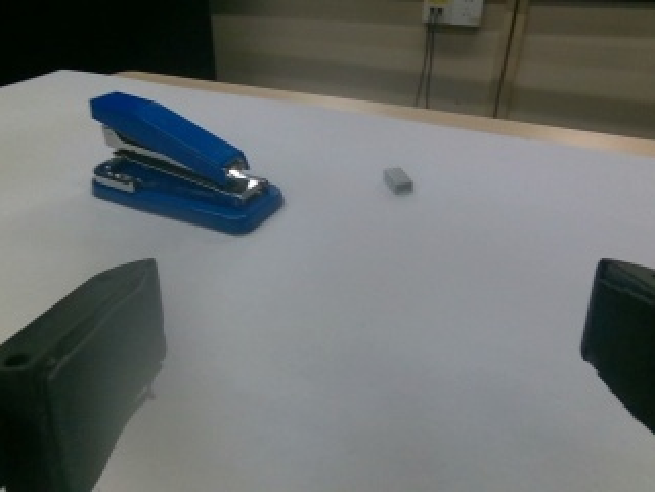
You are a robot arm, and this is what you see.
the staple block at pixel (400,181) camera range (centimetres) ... 29.8
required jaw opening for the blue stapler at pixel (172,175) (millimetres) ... 60
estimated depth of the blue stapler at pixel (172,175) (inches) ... 11.1
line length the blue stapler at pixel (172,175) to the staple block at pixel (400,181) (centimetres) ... 14.7
